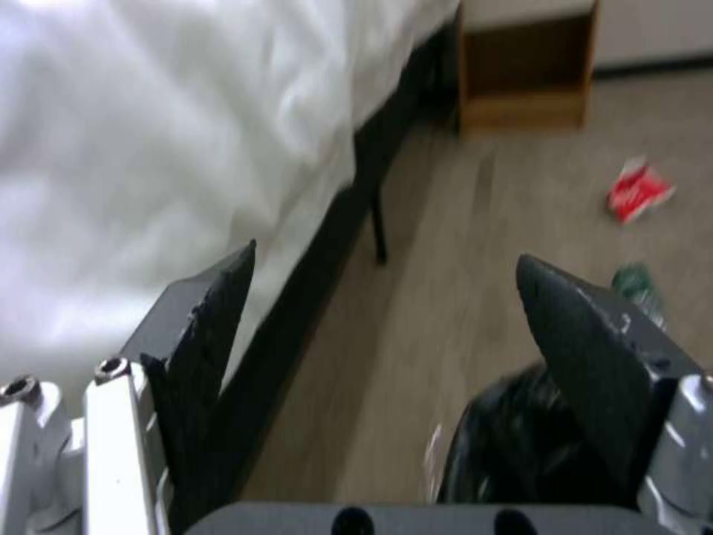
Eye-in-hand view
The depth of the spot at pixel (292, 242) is 358mm.
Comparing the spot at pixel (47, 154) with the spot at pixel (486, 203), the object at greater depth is the spot at pixel (486, 203).
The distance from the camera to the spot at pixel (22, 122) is 163mm.
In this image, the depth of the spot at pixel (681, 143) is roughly 1025mm.
